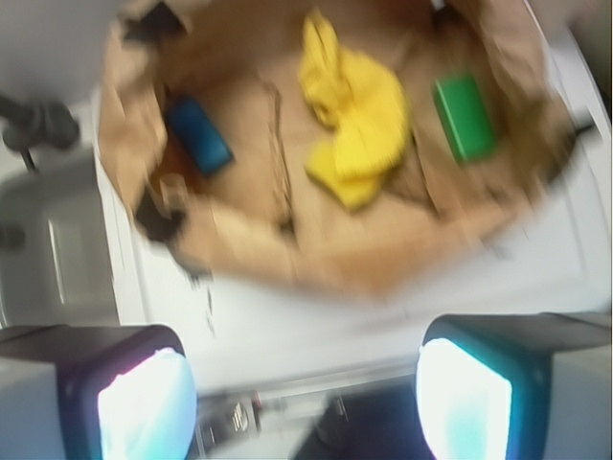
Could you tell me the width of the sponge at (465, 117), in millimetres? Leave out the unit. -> 33
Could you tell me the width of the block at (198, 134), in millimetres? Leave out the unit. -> 31
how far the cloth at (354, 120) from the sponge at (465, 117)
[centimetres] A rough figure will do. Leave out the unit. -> 8
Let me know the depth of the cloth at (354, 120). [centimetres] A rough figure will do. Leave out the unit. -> 24
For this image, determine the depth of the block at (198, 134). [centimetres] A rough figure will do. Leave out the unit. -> 26
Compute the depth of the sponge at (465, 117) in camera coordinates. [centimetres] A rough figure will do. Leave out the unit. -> 23
